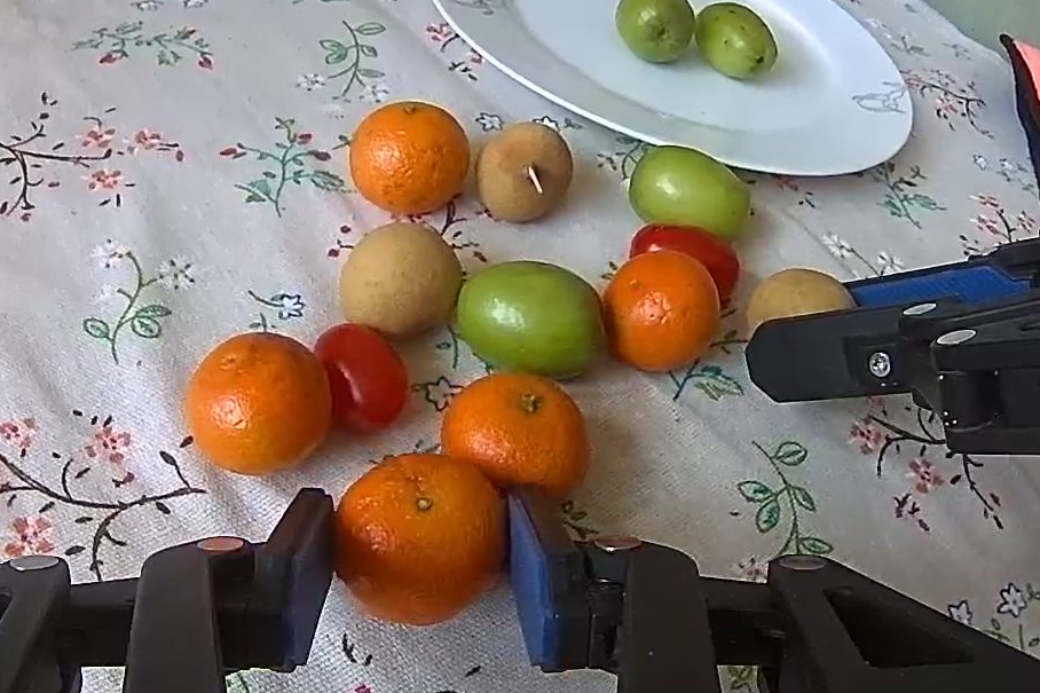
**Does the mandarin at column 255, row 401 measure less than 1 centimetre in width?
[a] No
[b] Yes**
a

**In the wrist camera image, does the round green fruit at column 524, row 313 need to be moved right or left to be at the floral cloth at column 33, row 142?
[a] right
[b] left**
b

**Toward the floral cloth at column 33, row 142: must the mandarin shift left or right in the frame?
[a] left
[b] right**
a

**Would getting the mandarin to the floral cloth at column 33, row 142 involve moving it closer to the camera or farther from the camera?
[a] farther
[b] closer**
a

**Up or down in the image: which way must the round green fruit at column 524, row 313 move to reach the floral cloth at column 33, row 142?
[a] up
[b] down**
a

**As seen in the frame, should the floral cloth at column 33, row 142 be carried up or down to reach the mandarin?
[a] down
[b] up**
a

